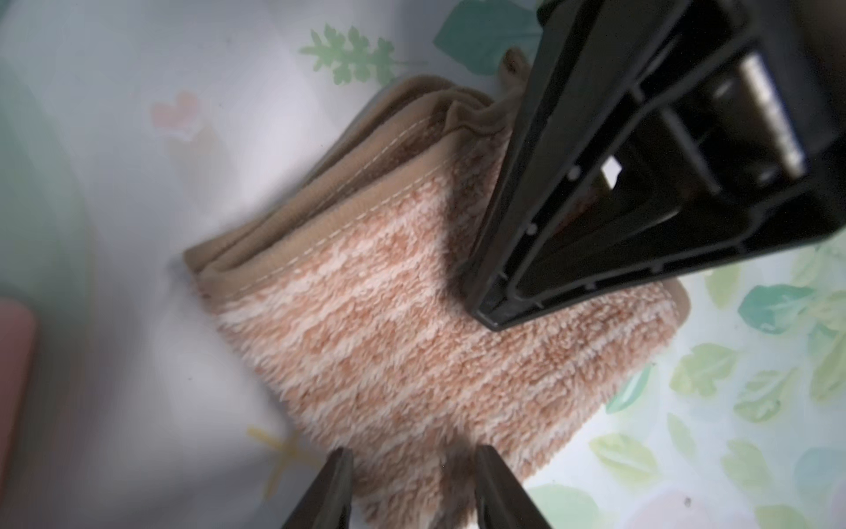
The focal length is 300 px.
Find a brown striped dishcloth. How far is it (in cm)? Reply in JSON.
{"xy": [333, 303], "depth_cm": 9.9}
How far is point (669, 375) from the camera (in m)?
0.128
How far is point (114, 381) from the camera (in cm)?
9.3
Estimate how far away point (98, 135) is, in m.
0.095
